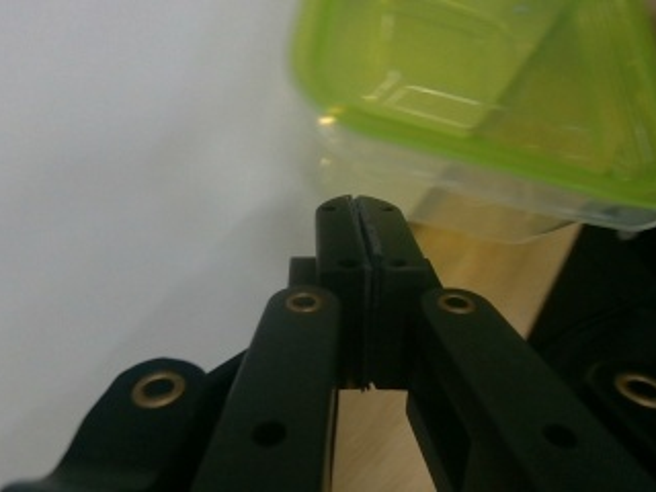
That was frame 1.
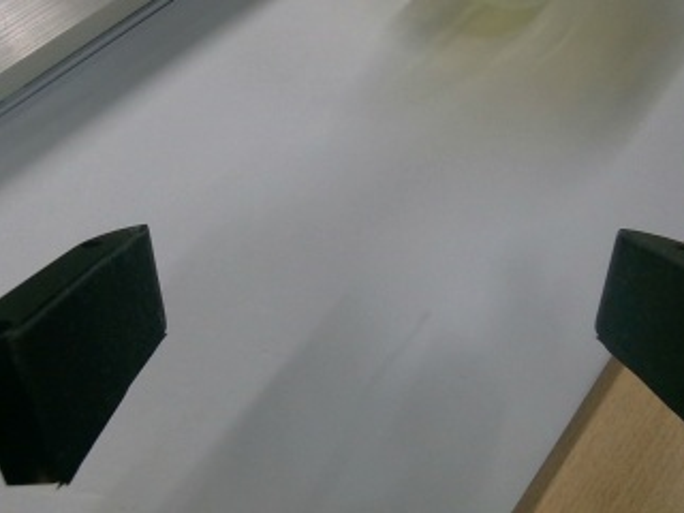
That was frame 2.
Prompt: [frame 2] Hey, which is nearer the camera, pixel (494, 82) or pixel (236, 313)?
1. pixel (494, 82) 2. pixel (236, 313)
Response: 2

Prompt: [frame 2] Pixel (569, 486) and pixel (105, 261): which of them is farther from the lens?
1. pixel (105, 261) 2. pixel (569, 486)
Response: 2

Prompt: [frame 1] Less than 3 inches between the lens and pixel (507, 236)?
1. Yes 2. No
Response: 2

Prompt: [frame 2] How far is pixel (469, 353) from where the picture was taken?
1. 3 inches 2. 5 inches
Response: 2

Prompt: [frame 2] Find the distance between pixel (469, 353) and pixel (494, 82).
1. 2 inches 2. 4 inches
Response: 2

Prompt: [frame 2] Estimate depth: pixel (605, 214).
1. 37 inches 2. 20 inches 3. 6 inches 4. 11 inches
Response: 3

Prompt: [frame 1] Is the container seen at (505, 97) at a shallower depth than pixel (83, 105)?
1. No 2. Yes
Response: 1

